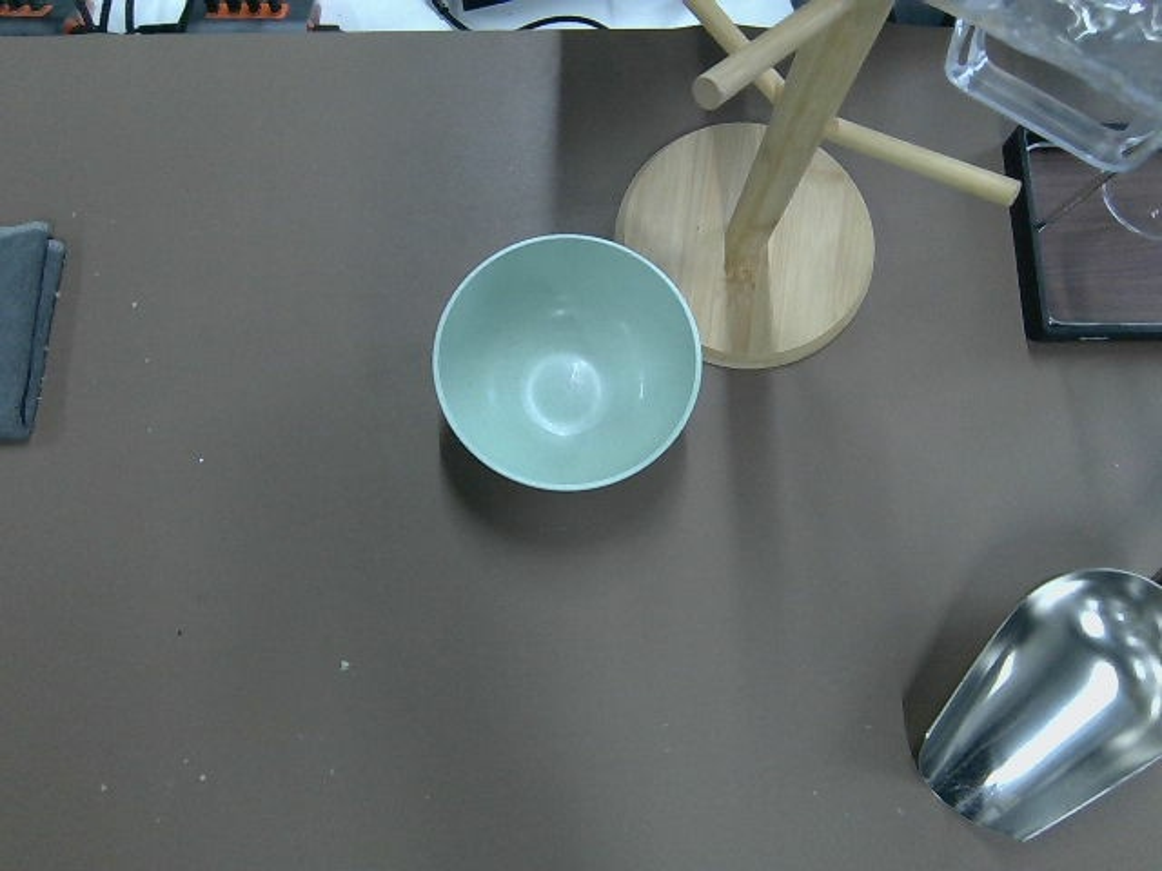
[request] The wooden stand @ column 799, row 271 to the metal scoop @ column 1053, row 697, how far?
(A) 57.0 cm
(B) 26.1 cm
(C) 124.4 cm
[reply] (B) 26.1 cm
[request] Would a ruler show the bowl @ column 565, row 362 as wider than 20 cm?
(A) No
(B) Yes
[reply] (A) No
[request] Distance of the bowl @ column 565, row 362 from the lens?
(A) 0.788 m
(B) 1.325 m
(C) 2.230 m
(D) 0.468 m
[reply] (D) 0.468 m
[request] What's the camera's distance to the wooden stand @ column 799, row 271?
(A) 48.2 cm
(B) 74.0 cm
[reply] (A) 48.2 cm
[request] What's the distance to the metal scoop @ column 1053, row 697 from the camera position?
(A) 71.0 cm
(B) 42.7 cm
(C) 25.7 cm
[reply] (B) 42.7 cm
